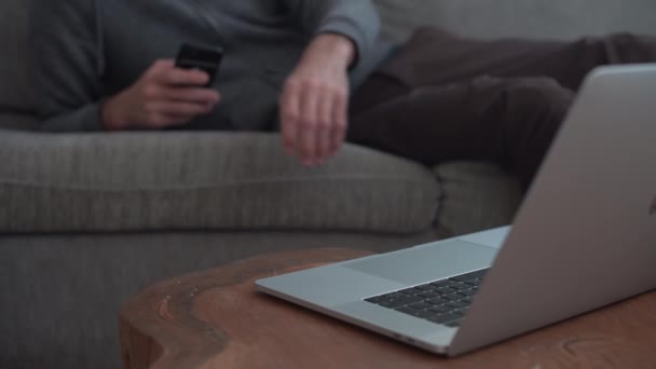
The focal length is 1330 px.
How long would a straight line from the laptop keyboard near (435, 299) to the laptop trackpad near (427, 262) be? Answer: 0.10 meters.
If I'm looking through this camera, how far away is the smartphone? Answer: 1.95 meters.
Would the laptop keyboard be farther from the viewpoint than the point at (455, 118)? Answer: No.
what depth is the laptop trackpad at Answer: 1.25 meters.
Compare the point at (114, 84) with the point at (322, 286): which one is closer to the camera? Answer: The point at (322, 286).
please estimate depth for the point at (4, 80) Answer: 2.42 meters.
Estimate the true distance between the point at (455, 118) and the smartphone near (201, 59). Answer: 0.38 meters.
